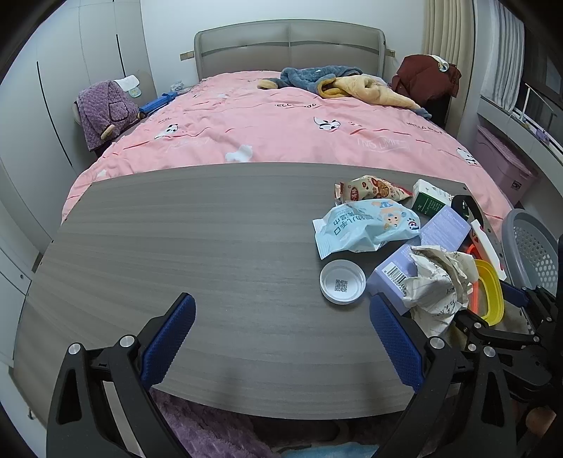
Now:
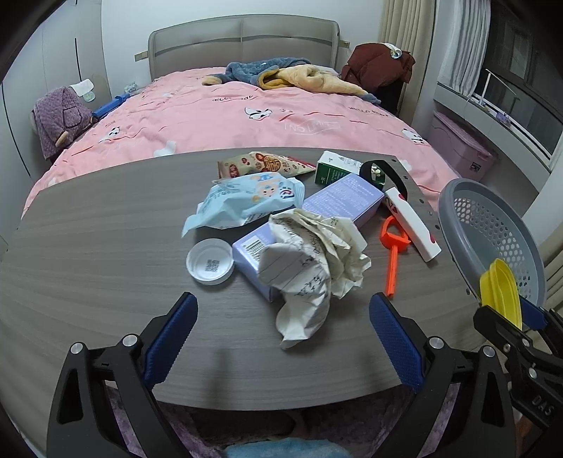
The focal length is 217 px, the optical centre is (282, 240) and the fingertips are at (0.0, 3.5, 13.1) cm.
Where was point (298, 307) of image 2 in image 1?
[430, 325]
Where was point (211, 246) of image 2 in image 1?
[339, 267]
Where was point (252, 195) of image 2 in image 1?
[383, 223]
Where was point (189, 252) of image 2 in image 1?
[321, 272]
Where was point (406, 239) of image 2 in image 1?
[483, 266]
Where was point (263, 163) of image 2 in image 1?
[377, 188]
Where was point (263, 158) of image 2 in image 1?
[377, 183]
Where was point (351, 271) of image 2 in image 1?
[462, 296]
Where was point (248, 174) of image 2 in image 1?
[368, 199]
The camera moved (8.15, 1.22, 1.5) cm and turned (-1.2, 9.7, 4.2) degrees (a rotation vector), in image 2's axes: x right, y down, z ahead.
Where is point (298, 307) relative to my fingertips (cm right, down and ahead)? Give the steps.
Match in image 1: (430, 325)
Lens distortion: too large to triangulate
Estimated depth ≈ 12.8 cm
Right of the camera ≈ 1.0 cm
Down from the camera ≈ 4.1 cm
From the fingertips = (right, down, depth) − fingertips = (1.0, 4.1, 12.8) − (0.0, 3.5, 13.1) = (1.0, 0.6, -0.3) cm
Is that point where the fingertips would close? yes
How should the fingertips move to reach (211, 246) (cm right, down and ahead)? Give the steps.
Match in image 1: (339, 267)
Lens distortion: small
Without the rotation = (339, 267) rotated by (1.2, -9.7, -4.2) degrees = (303, 259)
Disparity in x = 303 − 211 = 92 px
Pixels from centre = 303 − 282 = 21 px
Depth = (focal length × move right − pixels from centre × move ahead) ÷ disparity = (217 × 8.15 − 21 × 1.5) ÷ 92 = (1768.55 − 31.5) ÷ 92 = 1737.05 ÷ 92 = 18.9 cm
Right of the camera ≈ -6.4 cm
Down from the camera ≈ 0.5 cm
From the fingertips = (right, down, depth) − fingertips = (-6.4, 0.5, 18.9) − (0.0, 3.5, 13.1) = (-6.4, -3.0, 5.8) cm
Is that point where the fingertips would close? no
